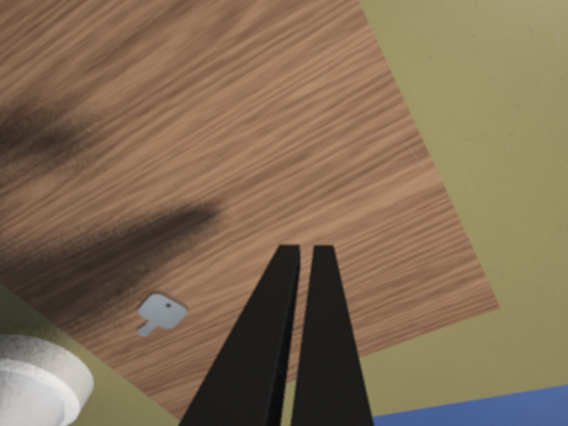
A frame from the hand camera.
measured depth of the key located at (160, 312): 27 cm
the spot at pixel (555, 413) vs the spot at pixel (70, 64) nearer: the spot at pixel (70, 64)
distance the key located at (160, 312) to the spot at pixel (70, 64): 16 cm
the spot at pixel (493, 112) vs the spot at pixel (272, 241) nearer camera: the spot at pixel (493, 112)
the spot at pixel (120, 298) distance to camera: 27 cm
